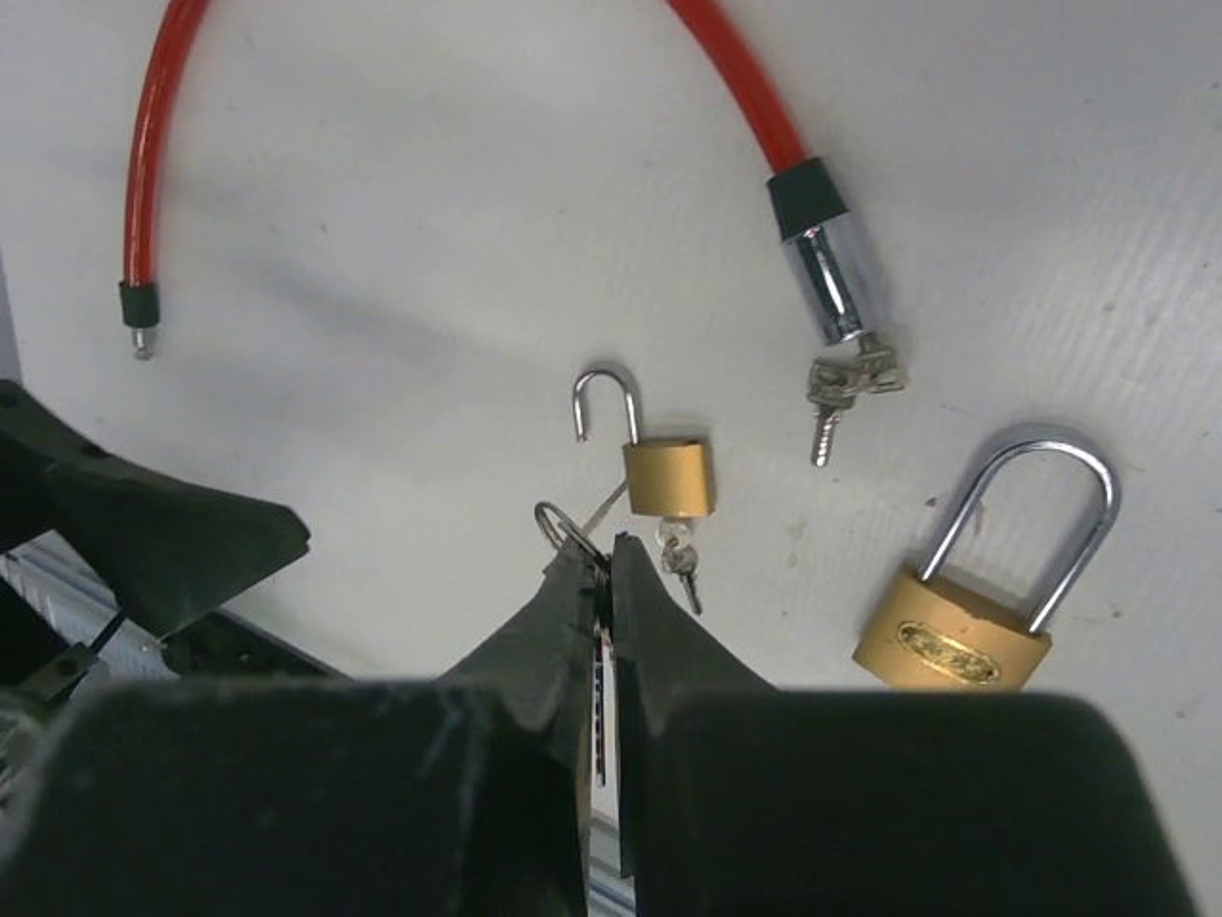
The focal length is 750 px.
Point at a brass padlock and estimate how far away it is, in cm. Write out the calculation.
Position in the image: (936, 635)
Edges: (940, 536), (1054, 606)
Span in the image = sqrt((1054 - 940)^2 + (606 - 536)^2) = 134 px
Actual span ≈ 4.6 cm
Depth = focal length * actual span / span in the image = 750 * 4.6 / 134 = 25.7 cm
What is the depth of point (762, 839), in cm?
3.0
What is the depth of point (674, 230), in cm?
28.7
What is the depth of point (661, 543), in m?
0.33
